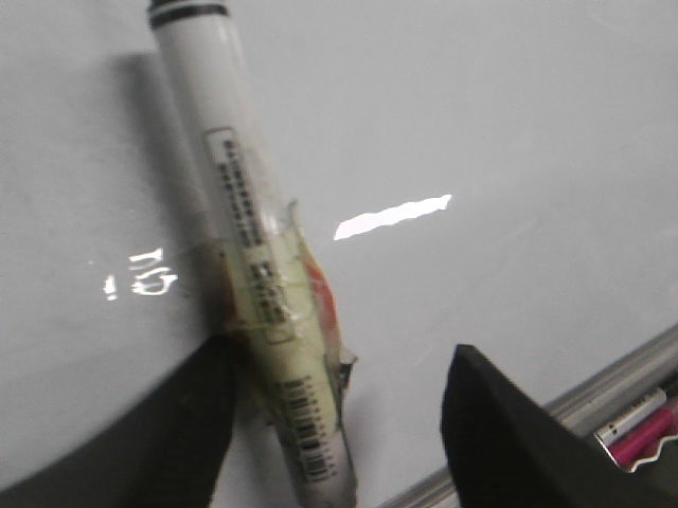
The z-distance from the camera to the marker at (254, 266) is 0.098 metres.
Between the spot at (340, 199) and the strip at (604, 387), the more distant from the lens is the strip at (604, 387).
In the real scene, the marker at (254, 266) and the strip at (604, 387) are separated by 0.163 metres, point to point.
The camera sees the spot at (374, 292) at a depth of 0.135 metres.
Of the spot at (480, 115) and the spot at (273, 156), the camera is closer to the spot at (273, 156).
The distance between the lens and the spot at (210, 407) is 0.094 metres.
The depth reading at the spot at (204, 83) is 0.090 metres.
